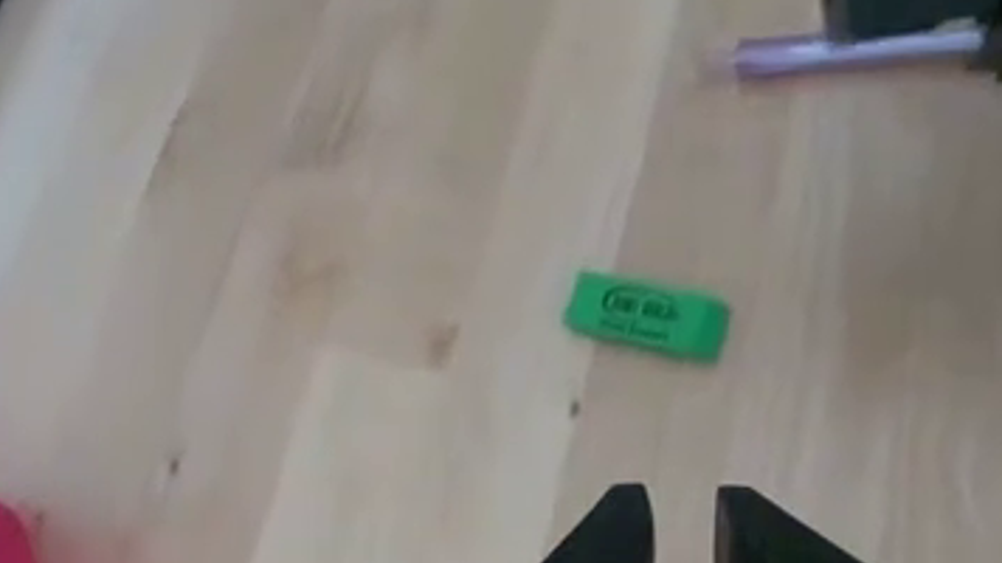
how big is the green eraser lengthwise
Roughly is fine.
Probably 5cm.
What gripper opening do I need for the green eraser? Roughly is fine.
Close to 2cm.
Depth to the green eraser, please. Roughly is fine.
Its depth is about 28cm.
